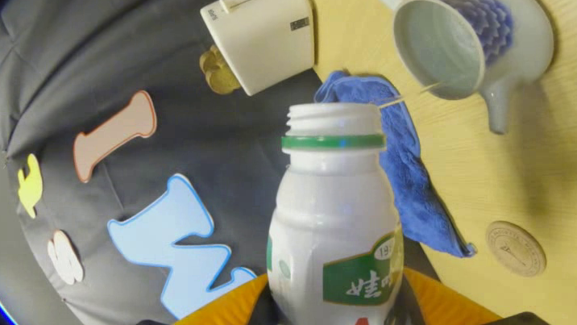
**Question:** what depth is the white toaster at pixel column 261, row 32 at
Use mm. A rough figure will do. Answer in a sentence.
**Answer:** The camera is separated from the white toaster at pixel column 261, row 32 by 374mm.

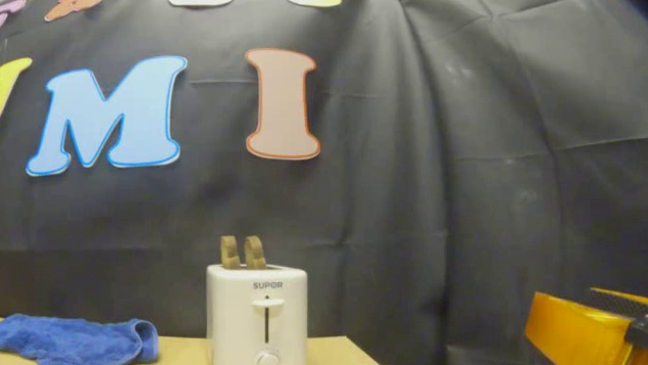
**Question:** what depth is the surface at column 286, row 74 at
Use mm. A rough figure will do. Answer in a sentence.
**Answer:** The camera is separated from the surface at column 286, row 74 by 752mm.

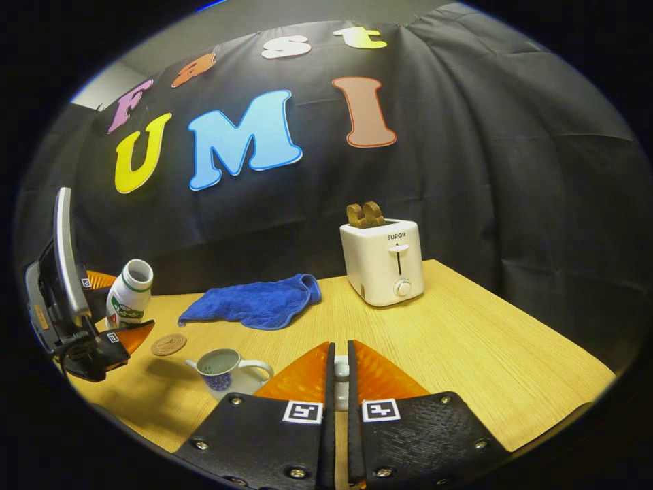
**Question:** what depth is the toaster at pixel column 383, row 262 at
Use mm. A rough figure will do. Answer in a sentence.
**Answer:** The camera is separated from the toaster at pixel column 383, row 262 by 365mm.

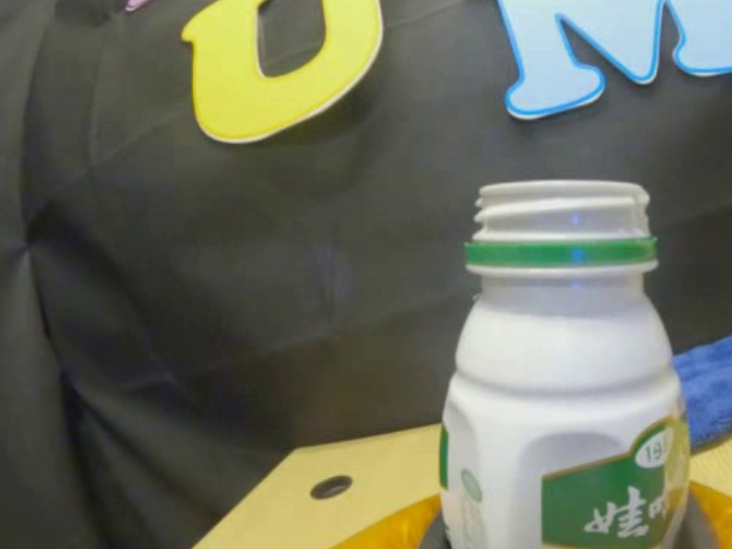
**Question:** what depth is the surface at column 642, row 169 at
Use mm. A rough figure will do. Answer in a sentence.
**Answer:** The camera is separated from the surface at column 642, row 169 by 465mm.

